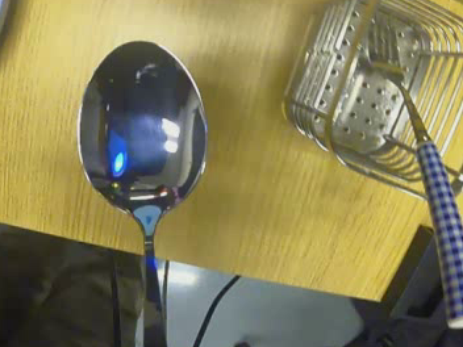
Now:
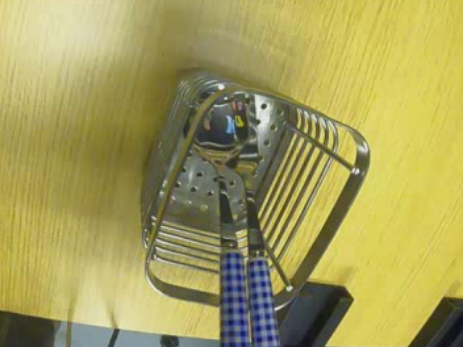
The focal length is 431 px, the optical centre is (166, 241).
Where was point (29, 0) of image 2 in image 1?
out of view
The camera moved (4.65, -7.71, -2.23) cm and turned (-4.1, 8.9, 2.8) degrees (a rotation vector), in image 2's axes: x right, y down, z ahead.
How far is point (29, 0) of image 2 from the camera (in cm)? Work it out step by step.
In image 1: out of view, so can't triangulate
Estimated depth ≈ 21.2 cm
